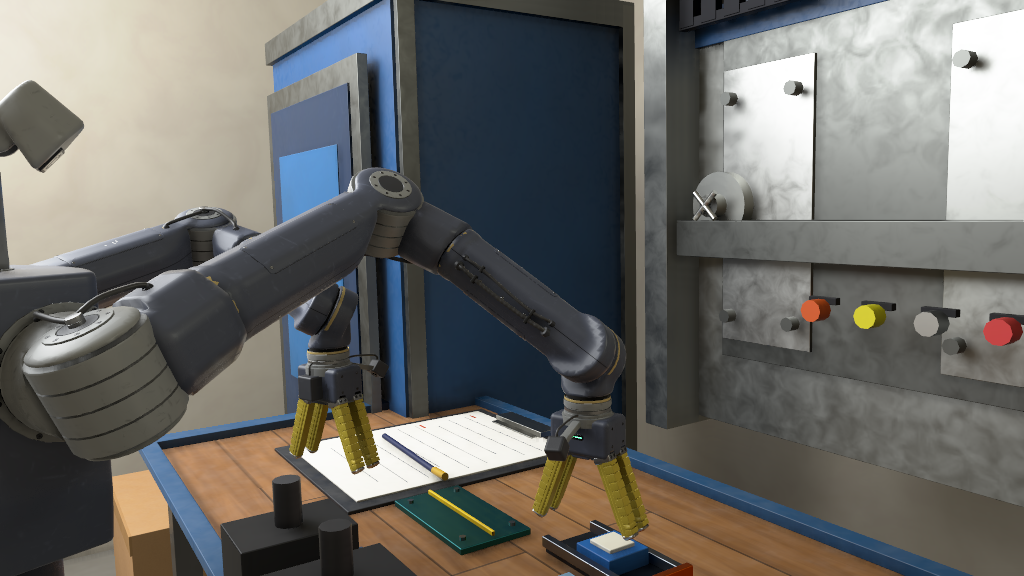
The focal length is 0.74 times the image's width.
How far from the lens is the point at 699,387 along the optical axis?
88.76 inches

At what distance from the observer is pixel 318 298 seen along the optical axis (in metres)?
1.11

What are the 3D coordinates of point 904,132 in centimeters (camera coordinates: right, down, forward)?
(85.9, -34.0, 166.8)

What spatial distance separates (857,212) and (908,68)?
32.9 cm

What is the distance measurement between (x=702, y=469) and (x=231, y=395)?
7.653ft

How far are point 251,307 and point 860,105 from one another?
149.4 cm

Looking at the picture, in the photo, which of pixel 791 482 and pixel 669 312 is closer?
pixel 669 312

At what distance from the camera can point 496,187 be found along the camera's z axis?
7.202ft

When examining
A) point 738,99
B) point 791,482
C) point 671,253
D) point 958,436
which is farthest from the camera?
point 791,482

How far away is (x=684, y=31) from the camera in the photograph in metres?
2.11

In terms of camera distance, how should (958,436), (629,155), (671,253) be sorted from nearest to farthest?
(958,436) < (671,253) < (629,155)

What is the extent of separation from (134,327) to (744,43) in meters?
1.76

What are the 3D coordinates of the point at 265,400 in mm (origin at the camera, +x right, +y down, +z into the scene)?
(-1167, 533, 3607)

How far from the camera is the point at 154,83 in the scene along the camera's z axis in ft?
10.65

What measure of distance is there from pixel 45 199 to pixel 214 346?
282.6 centimetres

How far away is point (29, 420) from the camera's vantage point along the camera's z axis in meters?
0.71

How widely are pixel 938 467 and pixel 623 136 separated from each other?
1287 mm

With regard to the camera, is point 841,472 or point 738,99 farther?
point 841,472

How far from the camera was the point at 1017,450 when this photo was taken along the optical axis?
60.64 inches

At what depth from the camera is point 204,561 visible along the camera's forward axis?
1.21 m

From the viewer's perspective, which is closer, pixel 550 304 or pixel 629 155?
pixel 550 304

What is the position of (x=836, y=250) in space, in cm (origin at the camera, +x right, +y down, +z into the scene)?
(74.3, -8.6, 174.5)

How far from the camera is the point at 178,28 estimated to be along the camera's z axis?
3282 millimetres
